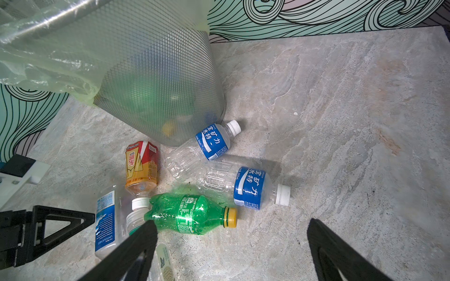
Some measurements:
> Estimate the physical length of the orange bottle near <141, 153> from the picture.
11.0 cm.
> Depth estimate for the green bottle near <189, 214>, please.
25.8 cm.
> What's the span of the green bottle near <189, 214> along its longest direction?
14.9 cm.
> Let me check the distance from the green bottle near <189, 214> to the orange bottle near <141, 153>.
17.1 cm.
